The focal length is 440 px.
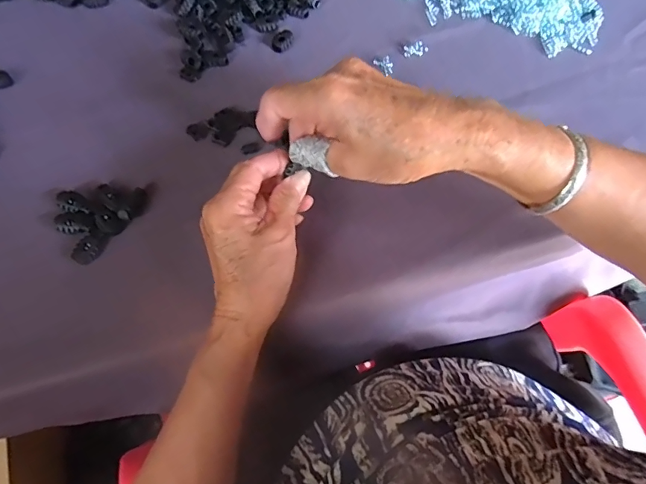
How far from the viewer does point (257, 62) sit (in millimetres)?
414

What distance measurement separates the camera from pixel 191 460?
0.258m

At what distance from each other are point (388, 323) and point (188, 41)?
1.051 ft

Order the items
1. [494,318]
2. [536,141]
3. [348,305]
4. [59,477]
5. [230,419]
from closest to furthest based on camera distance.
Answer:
1. [536,141]
2. [230,419]
3. [348,305]
4. [494,318]
5. [59,477]

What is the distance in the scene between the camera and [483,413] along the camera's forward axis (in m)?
0.295

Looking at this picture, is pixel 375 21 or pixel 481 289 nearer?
pixel 481 289

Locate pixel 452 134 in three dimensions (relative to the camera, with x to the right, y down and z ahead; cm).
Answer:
(7.2, -6.0, 24.2)

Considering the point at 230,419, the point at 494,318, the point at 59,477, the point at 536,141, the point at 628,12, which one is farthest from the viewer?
the point at 59,477

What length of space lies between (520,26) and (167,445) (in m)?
0.480

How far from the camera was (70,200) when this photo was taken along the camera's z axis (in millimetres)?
349

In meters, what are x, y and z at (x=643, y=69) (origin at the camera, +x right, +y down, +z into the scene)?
(0.321, -0.173, 0.437)

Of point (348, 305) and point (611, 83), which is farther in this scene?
point (611, 83)

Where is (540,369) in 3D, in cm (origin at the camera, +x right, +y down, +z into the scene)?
(20.5, 12.1, 41.2)

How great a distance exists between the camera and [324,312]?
0.364 m

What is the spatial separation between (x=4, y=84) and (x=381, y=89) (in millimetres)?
349

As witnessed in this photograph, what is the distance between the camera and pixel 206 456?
0.260m

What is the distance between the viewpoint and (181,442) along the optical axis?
0.853ft

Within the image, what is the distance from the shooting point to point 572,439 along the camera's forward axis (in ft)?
0.879

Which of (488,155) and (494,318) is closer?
(488,155)

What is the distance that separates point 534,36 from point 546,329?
0.977 ft

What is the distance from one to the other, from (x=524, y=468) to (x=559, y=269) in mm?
225

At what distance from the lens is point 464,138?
24.2 centimetres

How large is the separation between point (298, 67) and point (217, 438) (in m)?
0.331
